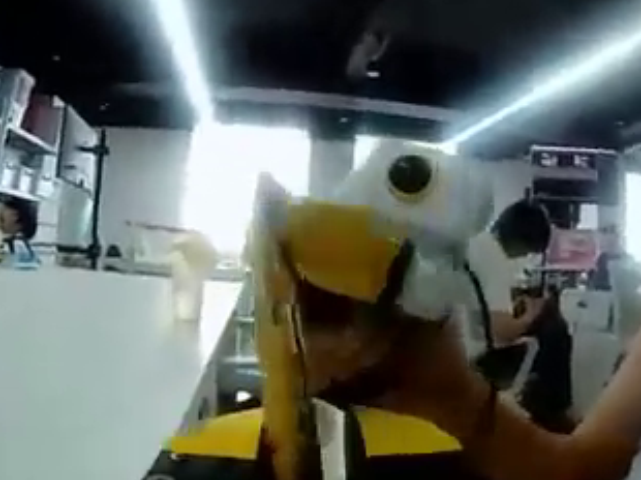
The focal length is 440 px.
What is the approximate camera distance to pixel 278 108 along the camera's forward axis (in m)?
5.234

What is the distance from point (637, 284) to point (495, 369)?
0.761 m

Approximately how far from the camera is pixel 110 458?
10.50 inches

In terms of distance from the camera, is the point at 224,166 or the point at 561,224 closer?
the point at 561,224

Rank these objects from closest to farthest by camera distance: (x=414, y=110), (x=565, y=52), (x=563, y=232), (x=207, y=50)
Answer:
(x=563, y=232) → (x=565, y=52) → (x=207, y=50) → (x=414, y=110)

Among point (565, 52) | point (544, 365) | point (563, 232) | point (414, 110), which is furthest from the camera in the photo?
point (414, 110)

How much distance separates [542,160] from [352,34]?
188.5 centimetres

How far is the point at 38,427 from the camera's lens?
11.06 inches

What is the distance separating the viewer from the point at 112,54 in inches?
143.52

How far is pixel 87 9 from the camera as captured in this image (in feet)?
9.314

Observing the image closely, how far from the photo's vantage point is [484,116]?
4.605 m

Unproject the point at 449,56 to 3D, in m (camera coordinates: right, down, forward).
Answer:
(1.161, -1.630, 3.574)

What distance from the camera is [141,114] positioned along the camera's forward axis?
16.467 feet

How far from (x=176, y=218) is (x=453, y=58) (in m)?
3.508

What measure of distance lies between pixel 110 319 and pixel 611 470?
0.837 m

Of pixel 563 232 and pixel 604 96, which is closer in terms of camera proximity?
pixel 563 232

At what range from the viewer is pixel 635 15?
7.645 ft

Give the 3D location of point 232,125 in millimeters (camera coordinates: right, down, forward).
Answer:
(-1097, -1413, 5243)

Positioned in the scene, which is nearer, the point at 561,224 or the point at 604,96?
the point at 561,224

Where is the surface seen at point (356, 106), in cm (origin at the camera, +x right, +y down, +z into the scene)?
(40.4, -149.3, 476.2)

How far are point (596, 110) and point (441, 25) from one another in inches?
100.67

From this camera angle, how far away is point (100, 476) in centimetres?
23.6

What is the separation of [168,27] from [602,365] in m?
3.598
